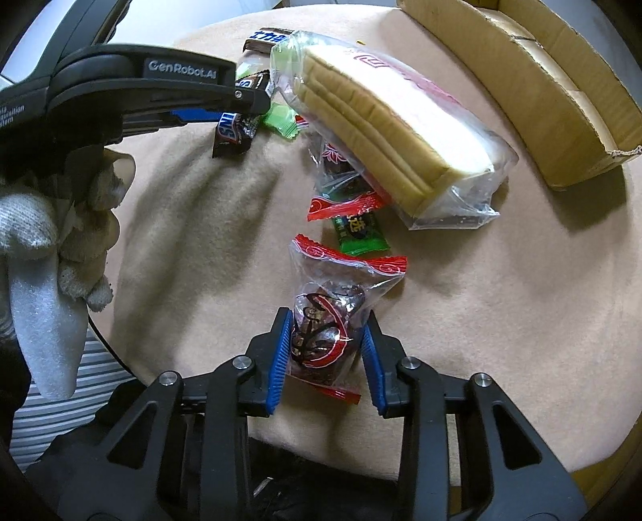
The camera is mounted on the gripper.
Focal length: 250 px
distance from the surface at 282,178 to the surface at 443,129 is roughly 116 mm
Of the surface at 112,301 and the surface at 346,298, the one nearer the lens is the surface at 346,298.
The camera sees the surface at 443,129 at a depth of 87 mm.
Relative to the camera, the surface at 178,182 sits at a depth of 194 mm.
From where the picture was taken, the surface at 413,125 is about 83 mm away.
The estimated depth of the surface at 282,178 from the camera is 170 mm.
